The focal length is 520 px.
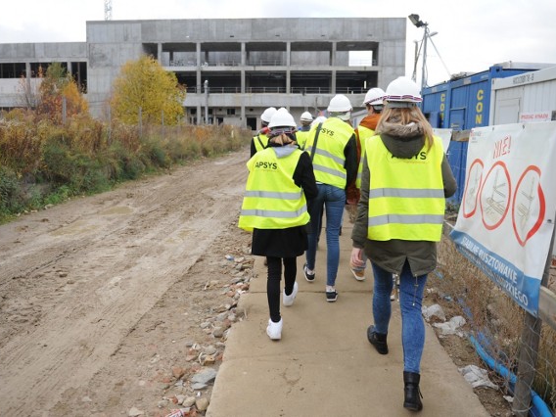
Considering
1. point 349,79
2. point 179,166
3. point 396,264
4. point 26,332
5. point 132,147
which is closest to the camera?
point 396,264

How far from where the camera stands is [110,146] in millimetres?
16191

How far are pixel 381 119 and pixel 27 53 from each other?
2915 inches

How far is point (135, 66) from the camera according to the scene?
45065 mm

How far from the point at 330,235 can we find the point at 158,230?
5073 mm

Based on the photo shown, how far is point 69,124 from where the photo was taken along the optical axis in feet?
48.7

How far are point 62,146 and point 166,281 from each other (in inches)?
333

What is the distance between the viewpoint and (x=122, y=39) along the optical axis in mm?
64363

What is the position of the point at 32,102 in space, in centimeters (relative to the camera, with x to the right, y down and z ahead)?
(-1770, -767, 3727)

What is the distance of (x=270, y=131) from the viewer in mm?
4359

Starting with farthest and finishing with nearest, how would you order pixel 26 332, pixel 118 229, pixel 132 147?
pixel 132 147 → pixel 118 229 → pixel 26 332

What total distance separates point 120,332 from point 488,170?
11.3ft

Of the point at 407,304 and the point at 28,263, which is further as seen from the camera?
the point at 28,263

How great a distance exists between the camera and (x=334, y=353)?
402cm

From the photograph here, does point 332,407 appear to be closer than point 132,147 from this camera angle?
Yes

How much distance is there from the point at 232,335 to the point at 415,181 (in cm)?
211

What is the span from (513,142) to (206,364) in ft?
9.14

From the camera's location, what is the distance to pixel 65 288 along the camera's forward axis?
238 inches

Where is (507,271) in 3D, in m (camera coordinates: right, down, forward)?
(1.35, 0.37, 3.10)

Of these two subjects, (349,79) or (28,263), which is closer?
(28,263)

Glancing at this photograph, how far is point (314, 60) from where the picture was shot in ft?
228

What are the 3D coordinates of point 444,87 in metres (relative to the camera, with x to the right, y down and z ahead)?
(3.74, -2.71, 11.77)

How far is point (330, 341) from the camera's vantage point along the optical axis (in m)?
4.26
